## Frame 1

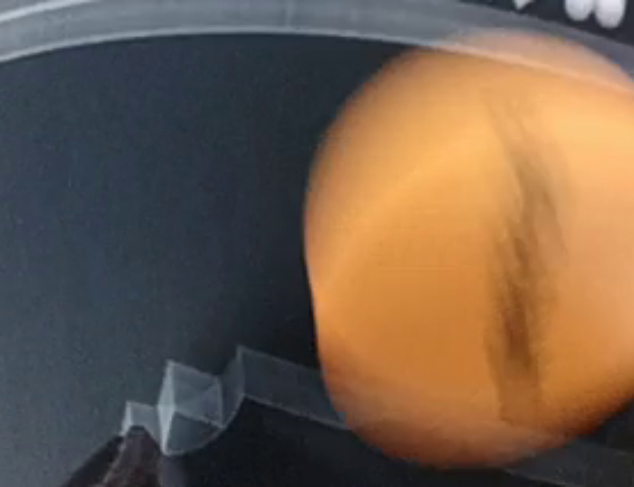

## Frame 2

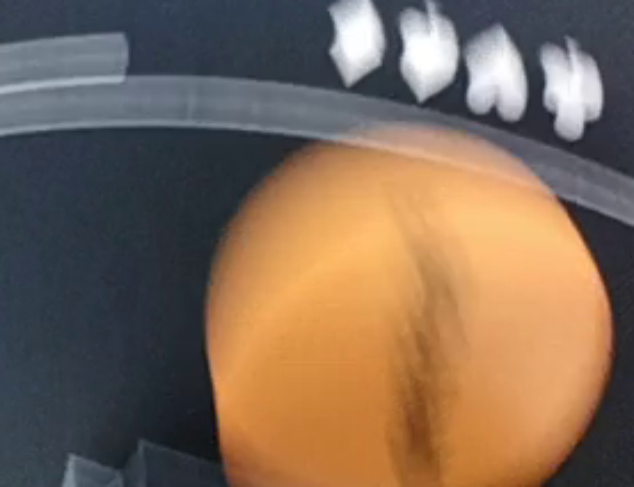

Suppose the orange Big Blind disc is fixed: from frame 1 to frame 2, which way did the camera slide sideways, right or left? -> right
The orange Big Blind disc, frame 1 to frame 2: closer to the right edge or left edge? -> left edge
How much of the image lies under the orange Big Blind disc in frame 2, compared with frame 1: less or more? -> less
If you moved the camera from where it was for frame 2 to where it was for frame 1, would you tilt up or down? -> down
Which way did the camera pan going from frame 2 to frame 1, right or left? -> left
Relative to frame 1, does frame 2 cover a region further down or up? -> up
